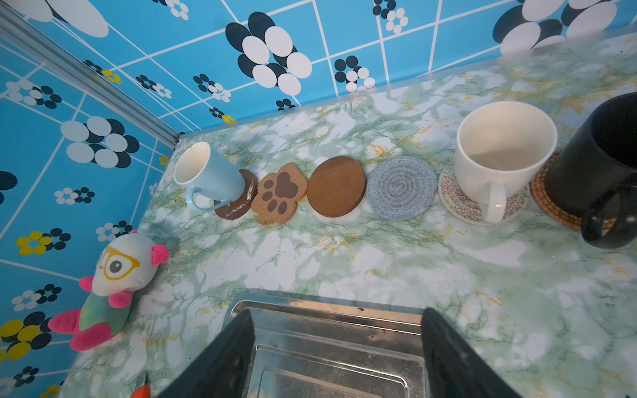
**Is the paw coaster at 279,192 or the whitish woven coaster at 459,200 located farther from the gripper's fingertips?**
The paw coaster.

**Looking from the gripper camera, is the grey woven coaster at 401,188 or the dark brown disc coaster at 238,207 the one closer to the fingertips?**
The grey woven coaster.

